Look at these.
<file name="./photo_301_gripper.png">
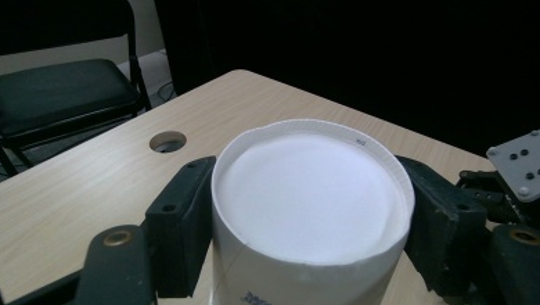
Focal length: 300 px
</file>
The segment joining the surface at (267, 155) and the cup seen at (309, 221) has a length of 24 mm.
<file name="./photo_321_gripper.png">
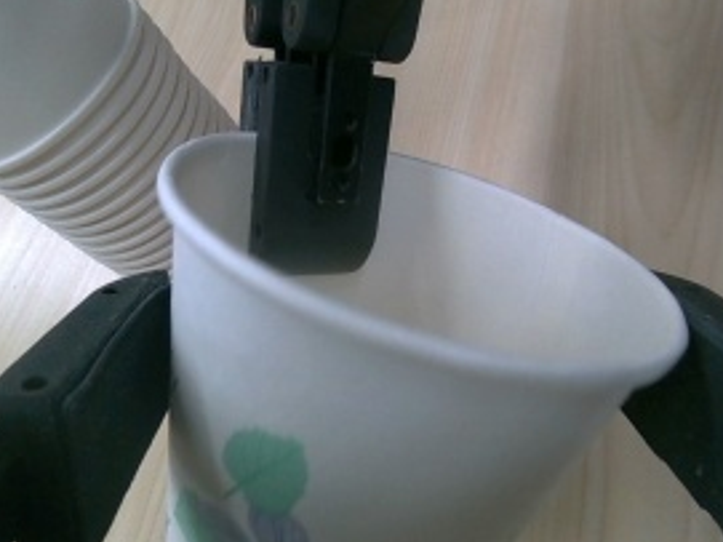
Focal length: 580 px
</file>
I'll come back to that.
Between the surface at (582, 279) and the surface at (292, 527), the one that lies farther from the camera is the surface at (582, 279).
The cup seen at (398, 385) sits 53 mm from the camera.
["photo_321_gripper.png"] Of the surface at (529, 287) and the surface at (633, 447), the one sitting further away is the surface at (633, 447).
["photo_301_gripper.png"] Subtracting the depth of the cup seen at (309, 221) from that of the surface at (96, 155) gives 306 mm.
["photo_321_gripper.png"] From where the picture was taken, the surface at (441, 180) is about 102 mm away.
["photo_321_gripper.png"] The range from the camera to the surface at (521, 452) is 59 mm.
